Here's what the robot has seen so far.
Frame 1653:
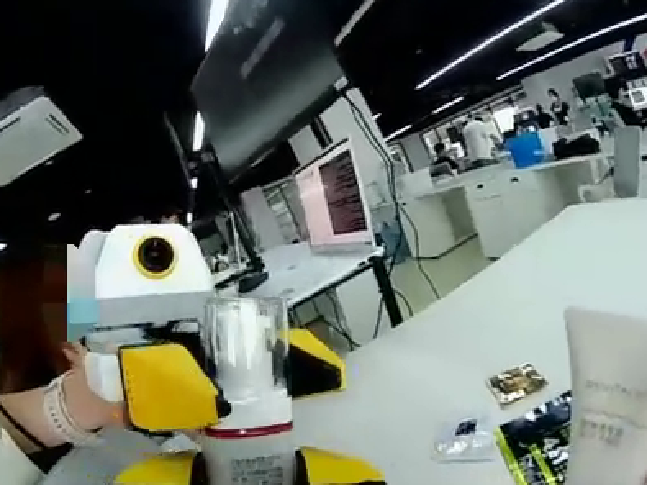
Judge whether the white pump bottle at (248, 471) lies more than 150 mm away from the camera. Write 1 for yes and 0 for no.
0

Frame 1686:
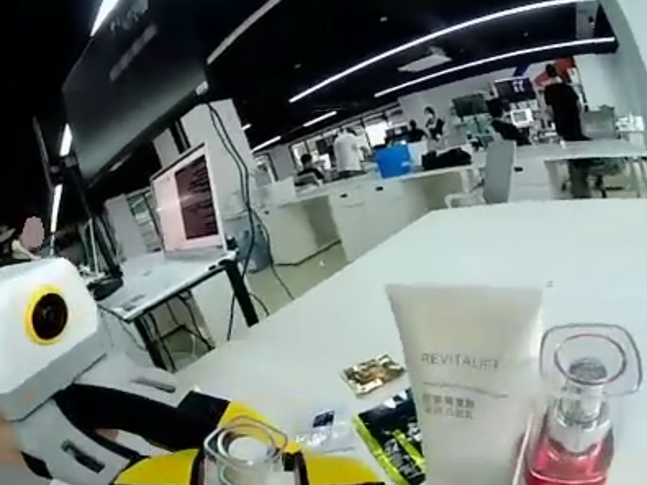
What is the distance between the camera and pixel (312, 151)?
5590 mm

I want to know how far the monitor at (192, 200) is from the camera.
728 mm

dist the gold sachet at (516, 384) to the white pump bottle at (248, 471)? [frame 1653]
360 mm

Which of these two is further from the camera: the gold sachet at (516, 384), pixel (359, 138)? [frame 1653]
pixel (359, 138)

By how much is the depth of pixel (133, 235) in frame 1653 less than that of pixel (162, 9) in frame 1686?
310 mm

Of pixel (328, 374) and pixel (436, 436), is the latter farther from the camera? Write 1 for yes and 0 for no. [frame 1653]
1

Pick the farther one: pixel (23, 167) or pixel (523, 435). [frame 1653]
pixel (23, 167)

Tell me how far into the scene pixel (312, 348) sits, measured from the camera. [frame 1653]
130 mm

